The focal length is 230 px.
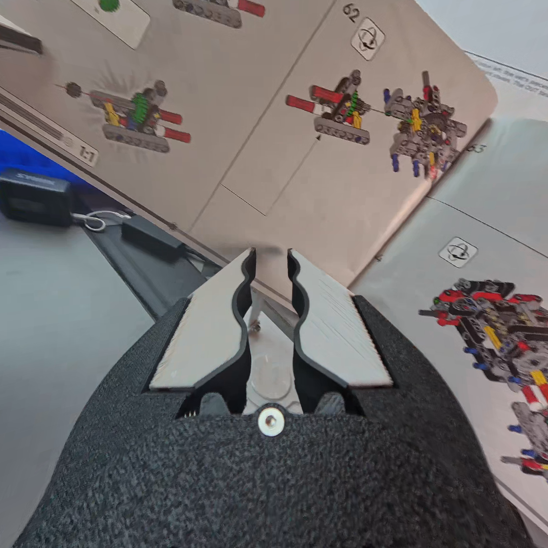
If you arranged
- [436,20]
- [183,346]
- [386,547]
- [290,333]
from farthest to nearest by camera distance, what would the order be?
[290,333] → [436,20] → [183,346] → [386,547]

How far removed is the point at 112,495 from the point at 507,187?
0.23 meters

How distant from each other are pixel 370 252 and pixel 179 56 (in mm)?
168

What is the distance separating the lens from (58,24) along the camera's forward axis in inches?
4.76

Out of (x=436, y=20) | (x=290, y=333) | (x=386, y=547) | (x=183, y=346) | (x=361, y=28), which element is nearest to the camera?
(x=386, y=547)

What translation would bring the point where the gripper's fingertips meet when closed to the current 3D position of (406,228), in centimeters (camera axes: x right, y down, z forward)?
(9.5, -1.8, 1.3)

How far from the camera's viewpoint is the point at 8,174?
0.31 m

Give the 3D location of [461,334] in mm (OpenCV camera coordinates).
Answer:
(119, 39, 147)

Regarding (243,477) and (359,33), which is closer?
(243,477)

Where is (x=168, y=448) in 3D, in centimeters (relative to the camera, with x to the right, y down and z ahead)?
(-2.2, 3.6, 4.7)

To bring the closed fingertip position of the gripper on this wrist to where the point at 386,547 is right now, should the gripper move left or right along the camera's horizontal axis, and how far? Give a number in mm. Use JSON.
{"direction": "right", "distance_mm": 18}

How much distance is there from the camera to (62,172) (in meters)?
0.39

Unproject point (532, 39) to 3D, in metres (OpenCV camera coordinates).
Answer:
(0.189, -0.171, 0.168)

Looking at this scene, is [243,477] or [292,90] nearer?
[243,477]

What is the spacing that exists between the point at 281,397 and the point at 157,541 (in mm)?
285

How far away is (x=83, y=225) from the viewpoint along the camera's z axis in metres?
0.38

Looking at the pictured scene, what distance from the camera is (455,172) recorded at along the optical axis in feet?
0.53

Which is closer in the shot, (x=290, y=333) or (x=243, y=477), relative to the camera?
(x=243, y=477)

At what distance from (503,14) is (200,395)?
0.33 metres

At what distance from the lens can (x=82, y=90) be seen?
5.10 inches

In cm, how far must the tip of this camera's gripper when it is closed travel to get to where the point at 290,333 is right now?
27.6

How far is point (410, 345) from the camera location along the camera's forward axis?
0.07 metres

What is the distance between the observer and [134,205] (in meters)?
0.15

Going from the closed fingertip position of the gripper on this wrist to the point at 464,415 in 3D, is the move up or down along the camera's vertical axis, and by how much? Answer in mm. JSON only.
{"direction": "down", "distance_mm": 50}

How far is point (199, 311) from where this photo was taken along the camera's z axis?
0.287ft

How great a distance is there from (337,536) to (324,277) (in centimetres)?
8.2

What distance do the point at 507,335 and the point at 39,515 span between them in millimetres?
208
